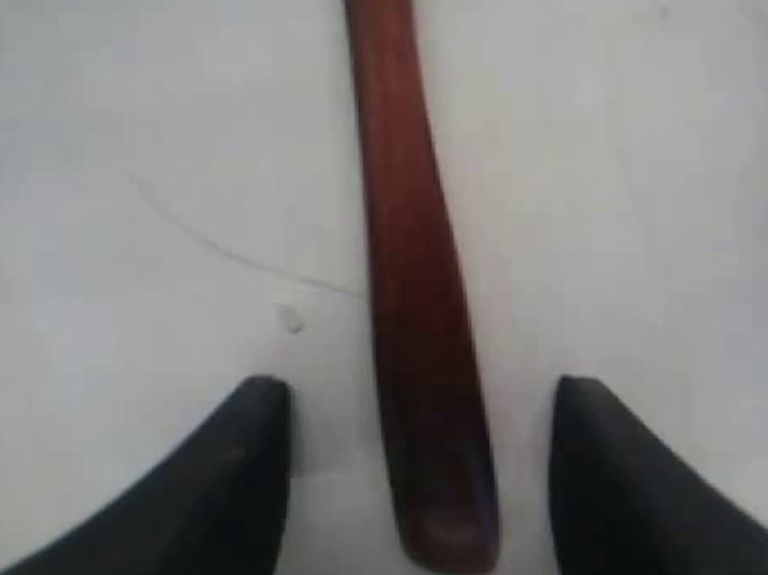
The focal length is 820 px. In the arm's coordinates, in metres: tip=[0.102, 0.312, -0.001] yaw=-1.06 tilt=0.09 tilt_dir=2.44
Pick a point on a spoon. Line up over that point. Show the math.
Spoon: at (407, 269)
Going straight down, the gripper lands at: (425, 436)
Offset right in the image ≈ -0.004 m
Offset up in the image ≈ 0.028 m
Image right, in the arm's axes = (cos(yaw), sin(yaw)) = (cos(-1.06), sin(-1.06)) = (0.489, -0.872)
Image up, in the arm's axes = (-sin(yaw), cos(yaw)) = (0.872, 0.489)
Move = offset right × image right + offset up × image up = -0.004 × (0.489, -0.872) + 0.028 × (0.872, 0.489) = (0.022, 0.017) m
Goal = tip + move = (0.102, 0.312) + (0.022, 0.017) = (0.124, 0.329) m
Length of the move = √(0.022² + 0.017²) = 0.028 m
Lined up before moving (within 0.02 m)? 0.028 ≥ 0.02, so no
